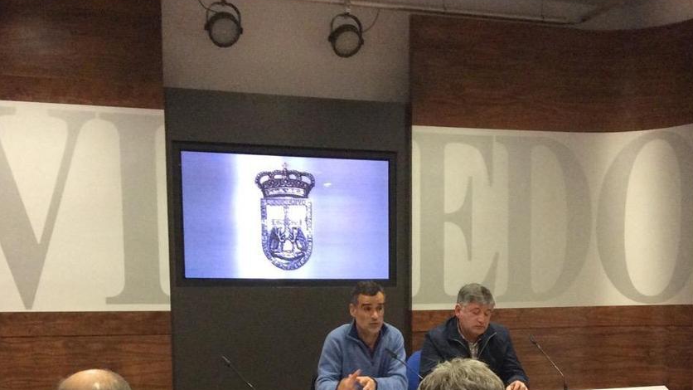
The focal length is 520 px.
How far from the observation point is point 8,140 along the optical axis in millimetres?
3006

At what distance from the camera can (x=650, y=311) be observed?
3.73 meters

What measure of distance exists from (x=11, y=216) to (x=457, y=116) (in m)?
2.87

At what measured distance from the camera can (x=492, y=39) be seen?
371 centimetres

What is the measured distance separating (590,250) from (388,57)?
6.77ft

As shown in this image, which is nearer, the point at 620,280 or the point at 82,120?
the point at 82,120

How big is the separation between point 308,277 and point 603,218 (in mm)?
2217

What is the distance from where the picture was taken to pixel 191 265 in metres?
3.36

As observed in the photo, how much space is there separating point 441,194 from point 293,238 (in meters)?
1.07

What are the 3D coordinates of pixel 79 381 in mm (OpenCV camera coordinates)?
(-605, 423, 1187)

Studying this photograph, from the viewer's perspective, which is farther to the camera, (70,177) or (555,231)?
(555,231)

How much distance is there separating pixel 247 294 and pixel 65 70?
68.9 inches

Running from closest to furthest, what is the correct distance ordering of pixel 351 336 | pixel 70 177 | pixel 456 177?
1. pixel 351 336
2. pixel 70 177
3. pixel 456 177

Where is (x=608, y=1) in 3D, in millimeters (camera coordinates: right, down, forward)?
(2017, -1488, 3981)

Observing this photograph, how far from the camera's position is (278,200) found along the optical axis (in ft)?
11.5

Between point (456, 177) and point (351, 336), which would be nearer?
point (351, 336)

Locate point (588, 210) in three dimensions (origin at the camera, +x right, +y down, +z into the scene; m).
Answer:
(1.80, 0.11, 3.85)

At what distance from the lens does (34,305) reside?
3027 mm

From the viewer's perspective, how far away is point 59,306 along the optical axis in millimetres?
3057

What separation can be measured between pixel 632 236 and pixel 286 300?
255 cm

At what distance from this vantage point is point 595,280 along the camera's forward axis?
3833 millimetres

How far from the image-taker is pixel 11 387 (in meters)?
2.98

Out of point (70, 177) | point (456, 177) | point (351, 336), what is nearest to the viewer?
point (351, 336)
